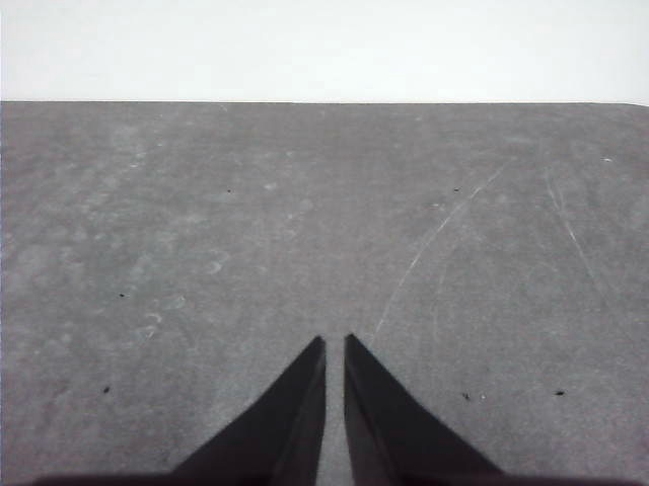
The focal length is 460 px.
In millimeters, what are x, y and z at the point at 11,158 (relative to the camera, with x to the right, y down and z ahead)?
(-352, -92, 503)

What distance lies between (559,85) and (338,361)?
1.952ft

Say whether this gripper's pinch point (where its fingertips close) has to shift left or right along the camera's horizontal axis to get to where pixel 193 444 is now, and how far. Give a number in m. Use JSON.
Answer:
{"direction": "left", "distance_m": 0.069}

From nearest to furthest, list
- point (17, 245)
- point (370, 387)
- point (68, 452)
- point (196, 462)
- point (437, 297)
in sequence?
1. point (196, 462)
2. point (370, 387)
3. point (68, 452)
4. point (437, 297)
5. point (17, 245)

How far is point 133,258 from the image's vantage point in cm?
35.2

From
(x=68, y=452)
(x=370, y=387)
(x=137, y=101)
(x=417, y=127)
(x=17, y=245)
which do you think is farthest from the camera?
(x=137, y=101)

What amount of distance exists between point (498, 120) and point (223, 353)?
51.6 cm

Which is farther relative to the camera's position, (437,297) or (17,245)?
(17,245)

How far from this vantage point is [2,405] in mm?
241

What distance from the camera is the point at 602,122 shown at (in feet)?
2.078

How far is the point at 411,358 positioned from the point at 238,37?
524mm

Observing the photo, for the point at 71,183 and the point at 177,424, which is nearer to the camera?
the point at 177,424

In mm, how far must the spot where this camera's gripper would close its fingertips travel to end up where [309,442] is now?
33

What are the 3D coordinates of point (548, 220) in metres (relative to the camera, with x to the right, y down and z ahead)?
(0.192, -0.019, 0.410)

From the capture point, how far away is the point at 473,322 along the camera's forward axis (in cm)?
29.9

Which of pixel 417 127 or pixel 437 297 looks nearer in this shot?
pixel 437 297

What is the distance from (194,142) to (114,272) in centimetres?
25.6

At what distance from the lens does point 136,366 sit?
266 millimetres

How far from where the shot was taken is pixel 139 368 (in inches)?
10.41

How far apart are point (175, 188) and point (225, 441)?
0.407 meters

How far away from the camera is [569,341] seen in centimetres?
28.7

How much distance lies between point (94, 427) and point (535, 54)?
2.218 feet

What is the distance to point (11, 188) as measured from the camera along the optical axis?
443mm

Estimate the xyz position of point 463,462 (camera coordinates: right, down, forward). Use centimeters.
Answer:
(2.0, 3.3, 6.8)

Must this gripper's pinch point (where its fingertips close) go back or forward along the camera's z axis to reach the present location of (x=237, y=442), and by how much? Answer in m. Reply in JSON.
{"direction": "back", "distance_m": 0.049}

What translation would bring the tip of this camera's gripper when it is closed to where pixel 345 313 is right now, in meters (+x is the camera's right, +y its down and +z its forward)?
(0.007, 0.018, 0.182)

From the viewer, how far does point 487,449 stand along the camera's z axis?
0.742 ft
